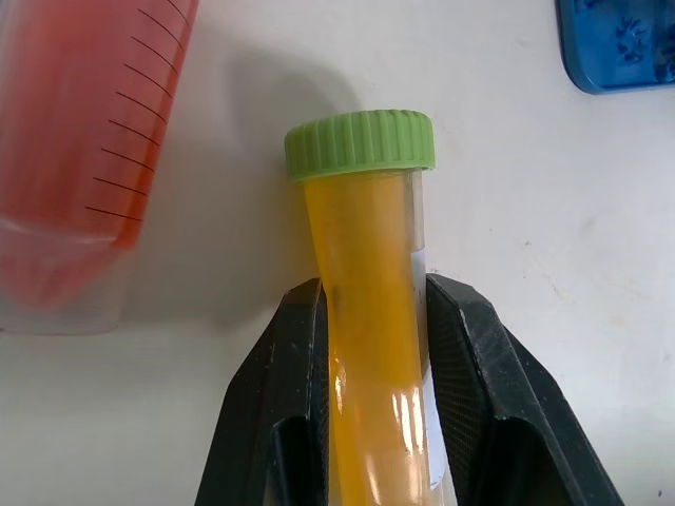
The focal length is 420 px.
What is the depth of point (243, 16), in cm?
9.6
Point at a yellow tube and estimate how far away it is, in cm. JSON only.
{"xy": [360, 211], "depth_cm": 8.7}
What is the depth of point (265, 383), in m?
0.066
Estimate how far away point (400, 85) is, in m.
0.110
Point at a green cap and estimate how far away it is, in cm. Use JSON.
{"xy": [364, 141], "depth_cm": 8.3}
